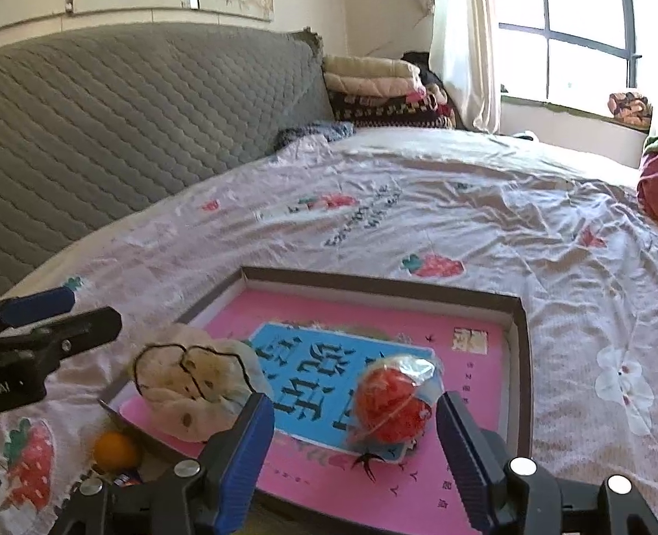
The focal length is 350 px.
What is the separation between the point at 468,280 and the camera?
1.234 ft

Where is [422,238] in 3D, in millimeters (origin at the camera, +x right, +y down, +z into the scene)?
(128, -42, 467)

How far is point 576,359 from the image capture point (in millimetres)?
237

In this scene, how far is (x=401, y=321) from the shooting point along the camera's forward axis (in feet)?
1.023

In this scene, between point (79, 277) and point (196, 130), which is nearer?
point (79, 277)

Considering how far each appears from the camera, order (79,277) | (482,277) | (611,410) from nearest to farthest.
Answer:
(611,410)
(482,277)
(79,277)

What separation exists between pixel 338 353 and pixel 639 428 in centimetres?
26.1

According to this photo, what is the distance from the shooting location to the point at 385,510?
0.509 feet

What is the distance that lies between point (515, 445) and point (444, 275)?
242 millimetres

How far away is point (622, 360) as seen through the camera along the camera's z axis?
22.4cm

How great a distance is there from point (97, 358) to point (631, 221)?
82.8 centimetres

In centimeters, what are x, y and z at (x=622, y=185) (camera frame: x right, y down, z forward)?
(73.6, -24.1, 63.3)

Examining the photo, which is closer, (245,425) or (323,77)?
(245,425)

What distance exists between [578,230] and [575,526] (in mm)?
540

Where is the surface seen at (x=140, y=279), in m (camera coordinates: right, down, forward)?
(-0.265, 0.010, 0.437)

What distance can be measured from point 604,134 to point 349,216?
266.3 cm

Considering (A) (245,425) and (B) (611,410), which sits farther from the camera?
(B) (611,410)

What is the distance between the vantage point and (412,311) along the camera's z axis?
0.321 metres

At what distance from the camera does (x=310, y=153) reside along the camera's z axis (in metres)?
0.990

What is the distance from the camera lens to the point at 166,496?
60 millimetres

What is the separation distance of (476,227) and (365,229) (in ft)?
0.558

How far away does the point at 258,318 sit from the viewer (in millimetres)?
349

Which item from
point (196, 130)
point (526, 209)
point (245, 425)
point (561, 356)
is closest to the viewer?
point (245, 425)
